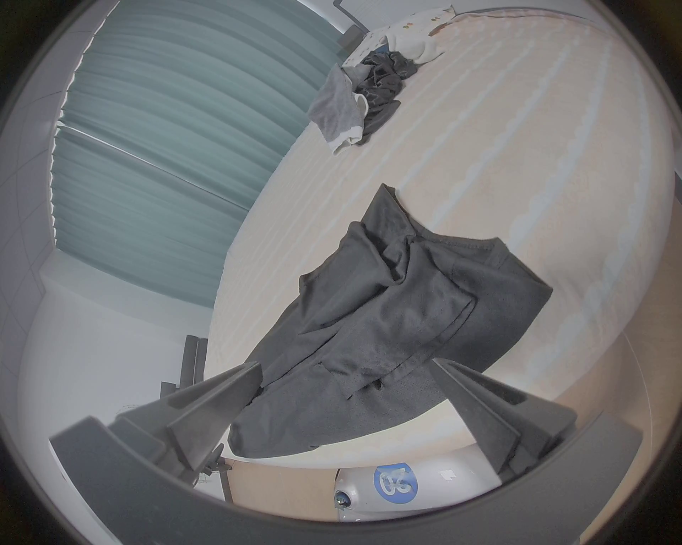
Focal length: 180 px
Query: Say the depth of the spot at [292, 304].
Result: Approximately 295 millimeters.
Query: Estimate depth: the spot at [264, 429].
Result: Approximately 247 millimeters.
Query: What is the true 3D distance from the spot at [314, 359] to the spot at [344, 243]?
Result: Approximately 150 millimeters.
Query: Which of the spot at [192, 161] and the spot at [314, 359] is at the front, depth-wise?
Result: The spot at [314, 359].
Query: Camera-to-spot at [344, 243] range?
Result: Approximately 237 millimeters.
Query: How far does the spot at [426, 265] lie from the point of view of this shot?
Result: Approximately 147 millimeters.
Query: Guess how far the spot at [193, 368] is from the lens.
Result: Approximately 1658 millimeters.
